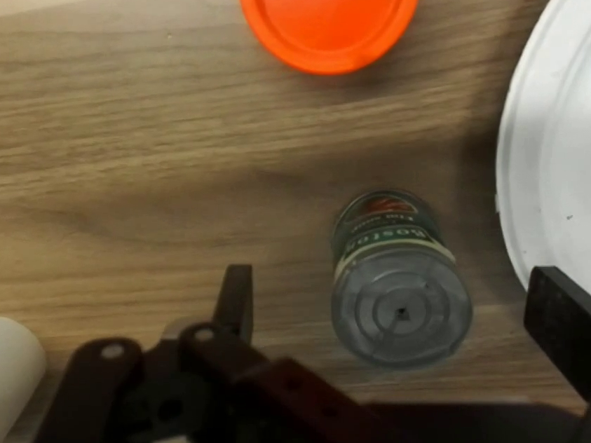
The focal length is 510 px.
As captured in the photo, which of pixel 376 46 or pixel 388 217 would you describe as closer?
pixel 376 46

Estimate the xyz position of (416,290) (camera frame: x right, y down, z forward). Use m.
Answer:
(0.035, 0.020, 0.150)

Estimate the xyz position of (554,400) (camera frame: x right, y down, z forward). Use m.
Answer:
(0.123, 0.086, 0.247)

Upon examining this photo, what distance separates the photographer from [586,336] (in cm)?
12.9

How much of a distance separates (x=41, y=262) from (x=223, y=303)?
0.497ft

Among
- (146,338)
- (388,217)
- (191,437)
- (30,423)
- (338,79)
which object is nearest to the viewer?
(191,437)

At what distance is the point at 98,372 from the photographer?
0.10 meters

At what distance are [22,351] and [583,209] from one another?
26.2 cm

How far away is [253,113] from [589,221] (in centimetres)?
14.5

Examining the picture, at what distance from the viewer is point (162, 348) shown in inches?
4.69

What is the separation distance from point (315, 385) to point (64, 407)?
0.04m

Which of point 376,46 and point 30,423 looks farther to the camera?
point 30,423

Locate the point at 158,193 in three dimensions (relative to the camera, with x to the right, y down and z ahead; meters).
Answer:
(-0.060, -0.012, 0.225)

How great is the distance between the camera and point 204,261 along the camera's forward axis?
0.23m

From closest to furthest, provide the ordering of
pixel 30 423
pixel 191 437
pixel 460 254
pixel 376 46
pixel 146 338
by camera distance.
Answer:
pixel 191 437 < pixel 376 46 < pixel 460 254 < pixel 146 338 < pixel 30 423

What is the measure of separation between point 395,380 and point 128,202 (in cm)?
15.1

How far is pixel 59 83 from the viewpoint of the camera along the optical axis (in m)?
0.21

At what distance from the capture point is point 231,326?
124mm

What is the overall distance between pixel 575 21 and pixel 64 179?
0.21 m

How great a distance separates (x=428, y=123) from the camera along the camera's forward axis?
20.5 cm

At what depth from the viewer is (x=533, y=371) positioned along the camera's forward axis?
0.24m

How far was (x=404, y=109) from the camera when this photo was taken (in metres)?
0.20

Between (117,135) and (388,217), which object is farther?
(117,135)
